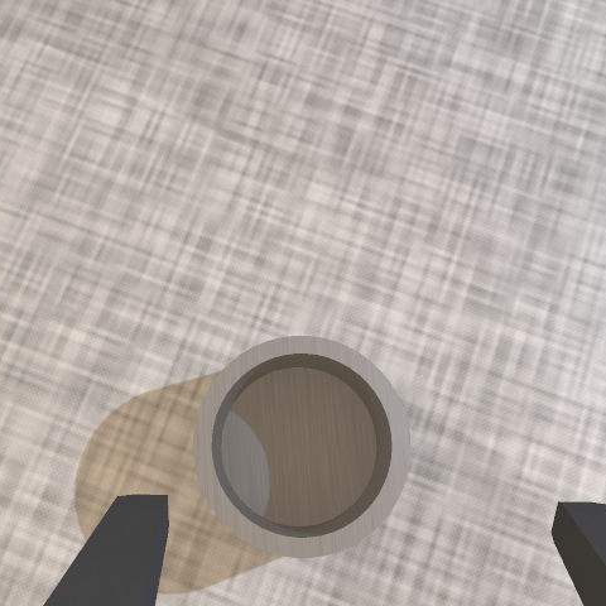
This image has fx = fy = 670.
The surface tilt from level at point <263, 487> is 0 deg.
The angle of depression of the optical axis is 77 deg.
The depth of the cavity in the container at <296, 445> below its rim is 0.018 m.
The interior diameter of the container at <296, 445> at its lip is 0.034 m.
